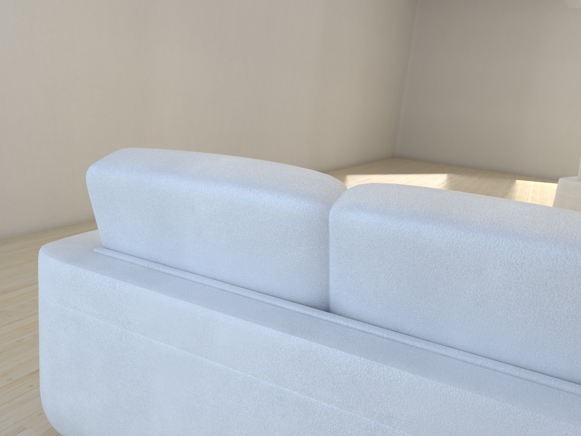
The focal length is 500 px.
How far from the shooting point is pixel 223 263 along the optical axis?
1131 millimetres

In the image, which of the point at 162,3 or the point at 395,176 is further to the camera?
the point at 395,176

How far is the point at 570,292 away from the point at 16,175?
3.13 metres

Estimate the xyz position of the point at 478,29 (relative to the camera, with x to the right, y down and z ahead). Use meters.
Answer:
(3.78, -3.78, 10.12)

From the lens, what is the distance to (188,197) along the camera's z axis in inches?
42.9

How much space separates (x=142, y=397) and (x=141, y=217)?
1.35ft

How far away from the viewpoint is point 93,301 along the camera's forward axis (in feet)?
3.83

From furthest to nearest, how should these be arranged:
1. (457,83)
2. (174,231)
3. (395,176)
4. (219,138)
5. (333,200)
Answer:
1. (457,83)
2. (395,176)
3. (219,138)
4. (174,231)
5. (333,200)

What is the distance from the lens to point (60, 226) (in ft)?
11.3

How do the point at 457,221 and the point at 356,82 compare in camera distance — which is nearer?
the point at 457,221

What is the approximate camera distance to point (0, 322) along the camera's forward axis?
205 centimetres

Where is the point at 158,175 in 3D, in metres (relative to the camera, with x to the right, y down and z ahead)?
(-0.29, -0.09, 1.12)

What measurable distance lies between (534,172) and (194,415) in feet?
34.2

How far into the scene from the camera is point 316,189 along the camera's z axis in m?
1.00

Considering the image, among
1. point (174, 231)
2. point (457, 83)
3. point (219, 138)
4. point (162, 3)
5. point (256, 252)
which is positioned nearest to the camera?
point (256, 252)

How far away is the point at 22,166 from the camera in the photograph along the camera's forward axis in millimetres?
3098

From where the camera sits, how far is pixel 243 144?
212 inches

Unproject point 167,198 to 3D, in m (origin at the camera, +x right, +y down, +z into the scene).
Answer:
(-0.27, -0.04, 1.12)

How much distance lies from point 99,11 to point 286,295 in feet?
10.0

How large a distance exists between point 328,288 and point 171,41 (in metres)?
3.56

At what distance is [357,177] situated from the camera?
735 cm

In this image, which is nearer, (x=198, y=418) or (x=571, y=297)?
(x=571, y=297)

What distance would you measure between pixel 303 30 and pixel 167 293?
18.5 feet
